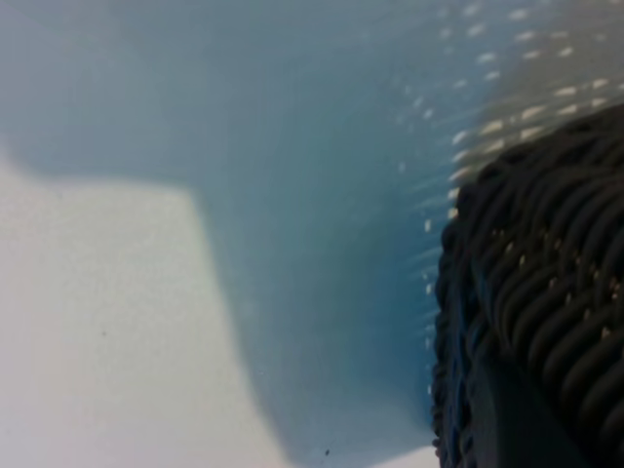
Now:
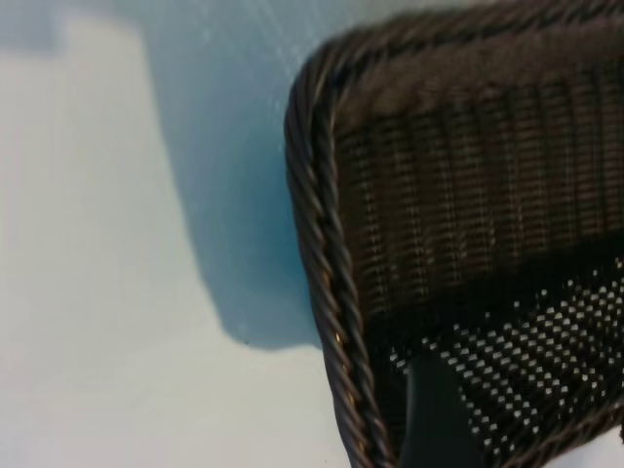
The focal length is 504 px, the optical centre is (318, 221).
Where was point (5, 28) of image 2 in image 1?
out of view
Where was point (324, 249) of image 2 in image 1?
moved
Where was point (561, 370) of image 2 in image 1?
out of view
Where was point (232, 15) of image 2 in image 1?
[340, 19]
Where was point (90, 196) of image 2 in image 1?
[83, 329]
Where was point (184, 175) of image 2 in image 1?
[235, 280]
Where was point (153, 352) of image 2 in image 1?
out of view
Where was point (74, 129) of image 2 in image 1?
[48, 239]
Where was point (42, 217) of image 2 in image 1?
[5, 369]
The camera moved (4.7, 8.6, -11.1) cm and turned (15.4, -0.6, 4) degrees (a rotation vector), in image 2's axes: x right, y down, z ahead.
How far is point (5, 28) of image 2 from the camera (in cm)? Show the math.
Same point in image 1: out of view, so can't triangulate
Estimated depth ≈ 21.4 cm
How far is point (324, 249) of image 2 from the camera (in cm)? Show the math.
Same point in image 1: it moved, so can't triangulate
Estimated depth ≈ 18.9 cm
